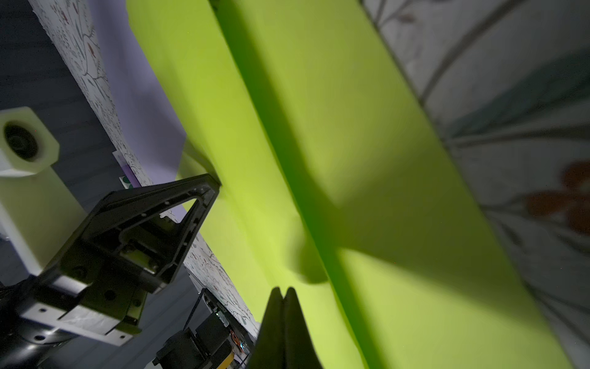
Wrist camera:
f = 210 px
Operator: Report the depth value at the spot at [370, 208]. Tell me briefly.
Robot: About 0.08 m from the camera.
Operator: Tell me the distance between the camera and the spot at [109, 61]. Tell me briefly.
Robot: About 0.21 m from the camera.
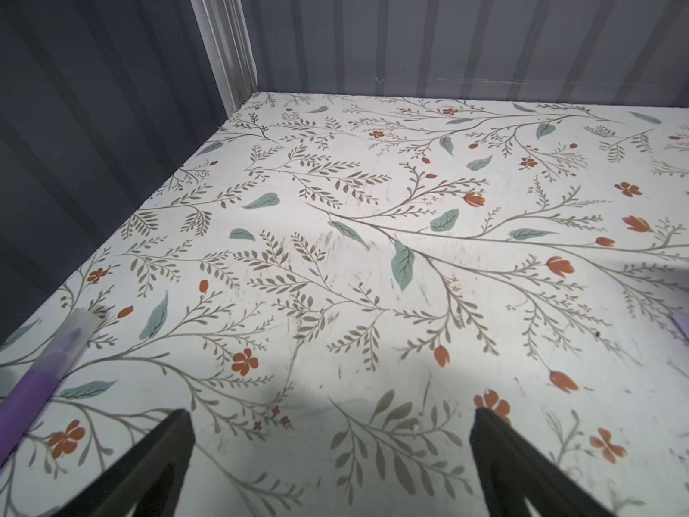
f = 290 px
Operator: Report the depth value at the spot at [241, 262]. Tell me briefly.
Robot: About 0.22 m from the camera.
Operator: Tell me the distance between the camera and the spot at [502, 222]. Tell me briefly.
Robot: About 0.23 m from the camera.
